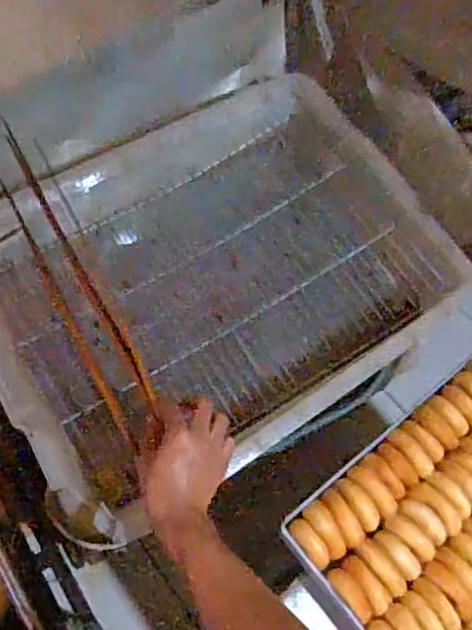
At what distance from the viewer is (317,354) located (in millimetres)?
915

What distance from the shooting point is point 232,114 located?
3.208 ft

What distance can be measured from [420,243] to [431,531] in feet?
1.41

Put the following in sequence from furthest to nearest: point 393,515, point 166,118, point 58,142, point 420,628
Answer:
point 166,118 > point 58,142 > point 393,515 > point 420,628

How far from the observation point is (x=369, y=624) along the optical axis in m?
0.70

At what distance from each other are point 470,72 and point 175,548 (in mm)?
843

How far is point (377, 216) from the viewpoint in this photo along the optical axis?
956mm

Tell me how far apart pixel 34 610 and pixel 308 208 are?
0.70 meters

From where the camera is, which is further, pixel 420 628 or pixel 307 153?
pixel 307 153

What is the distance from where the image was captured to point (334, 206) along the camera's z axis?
0.97 m

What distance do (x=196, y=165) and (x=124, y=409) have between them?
465 mm

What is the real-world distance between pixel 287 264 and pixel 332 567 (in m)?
0.47

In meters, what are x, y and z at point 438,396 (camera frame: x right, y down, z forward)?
(0.289, 0.117, 0.861)

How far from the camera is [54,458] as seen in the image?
2.250ft

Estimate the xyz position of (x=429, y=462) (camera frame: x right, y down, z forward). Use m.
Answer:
(0.260, 0.200, 0.811)

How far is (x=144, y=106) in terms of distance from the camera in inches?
36.71

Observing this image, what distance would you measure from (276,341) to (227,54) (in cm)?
48.5

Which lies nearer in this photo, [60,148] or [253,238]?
[60,148]

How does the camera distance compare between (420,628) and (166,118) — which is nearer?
(420,628)

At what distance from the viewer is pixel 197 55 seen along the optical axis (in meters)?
0.94

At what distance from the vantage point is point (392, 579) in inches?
28.70

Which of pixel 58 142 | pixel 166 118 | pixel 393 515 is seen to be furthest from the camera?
pixel 166 118

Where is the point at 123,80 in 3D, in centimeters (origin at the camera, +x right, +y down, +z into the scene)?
(-17.6, -36.5, 89.5)
